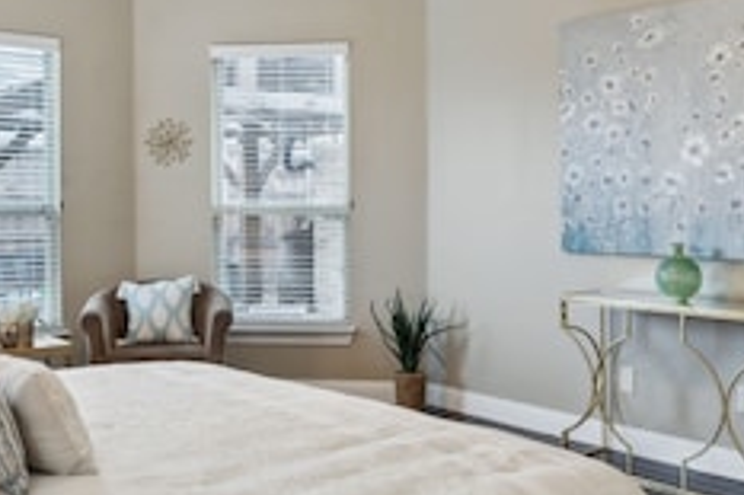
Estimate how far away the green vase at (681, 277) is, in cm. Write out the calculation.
Endpoints: (679, 242), (679, 303)
Real size ≈ 26.0 cm
Apparent size = 303 - 242 = 61 px
Focal length ≈ 950 px
Depth = focal length · real size / apparent size = 950 · 26.0 / 61 = 404.9 cm
